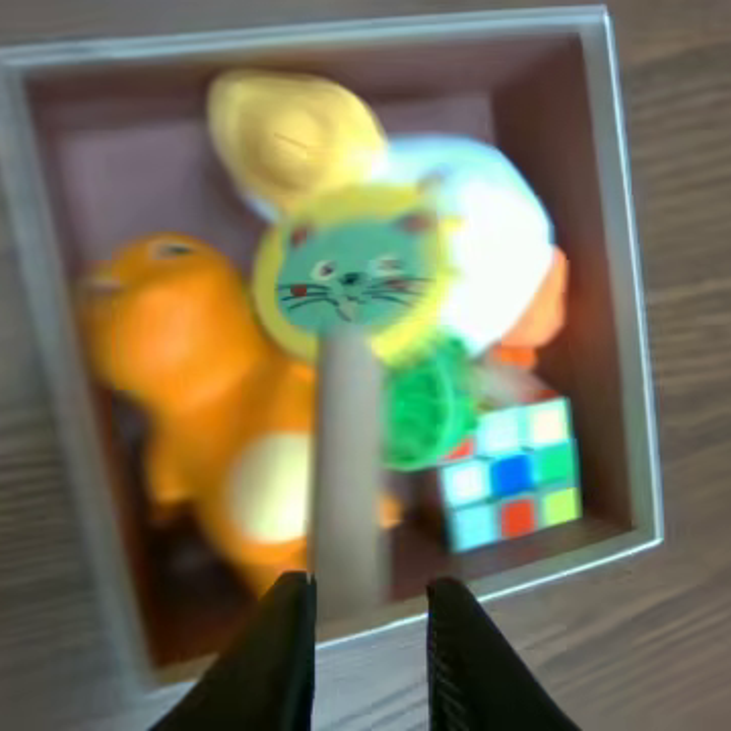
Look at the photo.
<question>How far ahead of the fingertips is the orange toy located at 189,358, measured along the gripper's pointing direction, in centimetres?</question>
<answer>About 13 centimetres, forward only.</answer>
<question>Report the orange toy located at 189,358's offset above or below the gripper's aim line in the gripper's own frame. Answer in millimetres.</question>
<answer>Move 25 millimetres down.</answer>
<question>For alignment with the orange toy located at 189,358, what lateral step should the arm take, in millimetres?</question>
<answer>Should be 63 millimetres to the left.</answer>
